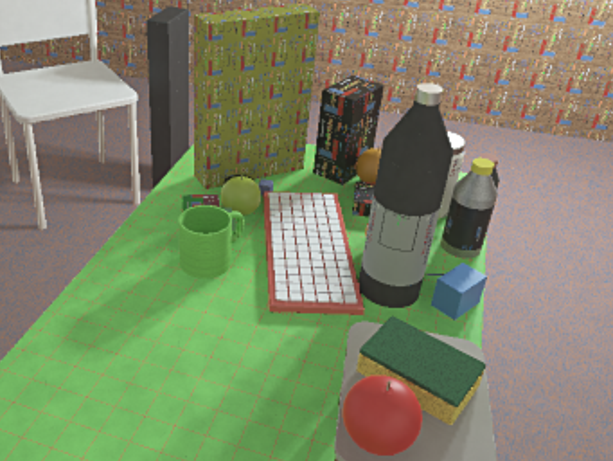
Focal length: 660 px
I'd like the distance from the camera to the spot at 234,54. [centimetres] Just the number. 105.0
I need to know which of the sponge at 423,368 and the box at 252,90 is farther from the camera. box
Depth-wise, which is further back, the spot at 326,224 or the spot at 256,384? spot at 326,224
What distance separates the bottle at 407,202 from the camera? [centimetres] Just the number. 85.5
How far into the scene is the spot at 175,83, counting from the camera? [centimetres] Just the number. 242.9
